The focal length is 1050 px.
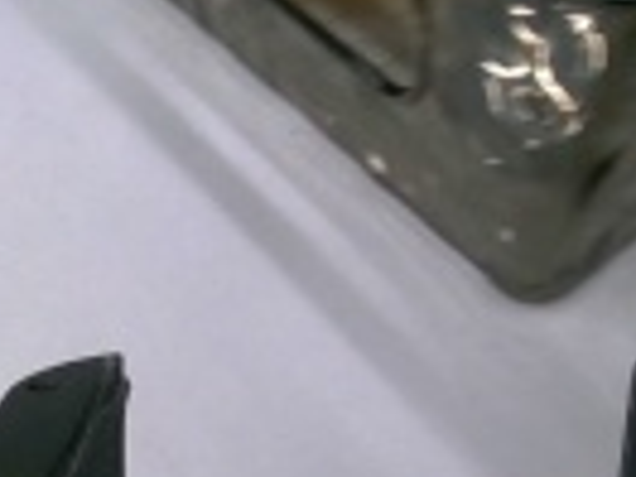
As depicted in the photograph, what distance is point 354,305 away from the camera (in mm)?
209

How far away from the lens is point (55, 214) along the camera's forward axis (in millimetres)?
229

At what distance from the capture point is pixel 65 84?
0.830 ft

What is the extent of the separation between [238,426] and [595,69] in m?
0.089

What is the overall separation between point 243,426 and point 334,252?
43mm

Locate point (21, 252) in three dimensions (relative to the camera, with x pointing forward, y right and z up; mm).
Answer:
(223, -64, -3)

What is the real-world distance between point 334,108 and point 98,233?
0.186ft

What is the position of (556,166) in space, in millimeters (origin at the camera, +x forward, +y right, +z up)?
(180, 40, 12)

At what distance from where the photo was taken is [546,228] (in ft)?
0.630

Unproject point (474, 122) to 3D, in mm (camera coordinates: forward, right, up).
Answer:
(186, 27, 19)

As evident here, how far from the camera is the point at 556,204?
186mm

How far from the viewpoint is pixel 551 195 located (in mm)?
186

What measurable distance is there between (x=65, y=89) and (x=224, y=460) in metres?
0.106

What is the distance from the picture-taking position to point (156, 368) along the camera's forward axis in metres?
0.203

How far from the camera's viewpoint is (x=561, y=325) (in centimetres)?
20.4

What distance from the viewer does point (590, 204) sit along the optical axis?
0.617ft

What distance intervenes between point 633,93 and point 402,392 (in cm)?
6.8
